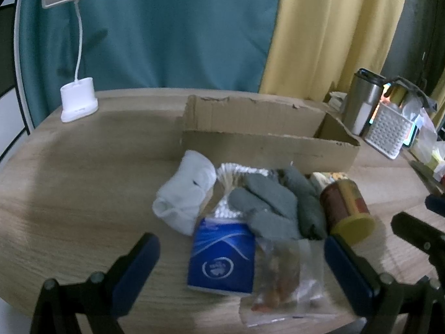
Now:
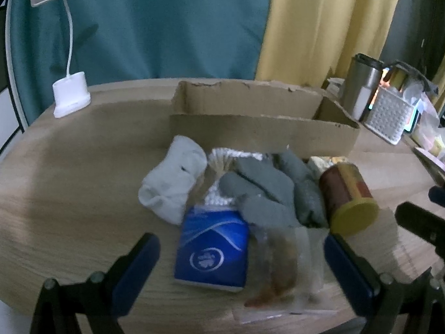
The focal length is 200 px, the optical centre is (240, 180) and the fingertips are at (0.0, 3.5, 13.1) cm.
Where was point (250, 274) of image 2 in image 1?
[257, 281]
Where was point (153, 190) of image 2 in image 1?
[167, 203]
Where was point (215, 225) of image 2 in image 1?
[225, 237]
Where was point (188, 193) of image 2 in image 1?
[199, 206]
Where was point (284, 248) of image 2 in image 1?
[288, 258]
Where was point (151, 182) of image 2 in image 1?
[165, 195]
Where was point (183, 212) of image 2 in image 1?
[195, 223]
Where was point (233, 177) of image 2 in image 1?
[241, 192]
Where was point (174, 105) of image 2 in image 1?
[185, 120]
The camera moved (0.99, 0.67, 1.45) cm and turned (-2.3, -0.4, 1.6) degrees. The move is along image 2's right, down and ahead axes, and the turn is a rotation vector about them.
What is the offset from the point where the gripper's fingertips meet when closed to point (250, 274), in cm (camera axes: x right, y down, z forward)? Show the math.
Same point in image 1: (257, 281)
Lens distortion: large, but it mostly cancels out here
Without the rotation = (257, 281) rotated by (2.3, 0.4, -1.6) degrees = (261, 271)
Disparity in x = 261 - 250 = 11 px
Pixels from centre = 261 - 240 = 21 px
Depth = (focal length * move right - pixels from centre * move ahead) / disparity = (200 * 0.99 - 21 * 1.45) / 11 = (198 - 30.45) / 11 = 167.55 / 11 = 15.2 cm
Right of the camera ≈ 0.9 cm
Down from the camera ≈ 7.8 cm
Offset = (right, down, depth) - fingertips = (0.9, 7.8, 15.2) - (0.0, 3.5, 13.1) = (0.9, 4.3, 2.1) cm
Would the fingertips close on that exact spot? no
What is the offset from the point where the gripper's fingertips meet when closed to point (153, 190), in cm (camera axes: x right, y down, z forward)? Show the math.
Same point in image 1: (167, 203)
Lens distortion: too large to triangulate
Depth by eye ≈ 16.6 cm
Right of the camera ≈ -7.7 cm
Down from the camera ≈ 0.9 cm
Offset = (right, down, depth) - fingertips = (-7.7, 0.9, 16.6) - (0.0, 3.5, 13.1) = (-7.7, -2.6, 3.5) cm
Would the fingertips close on that exact spot? no
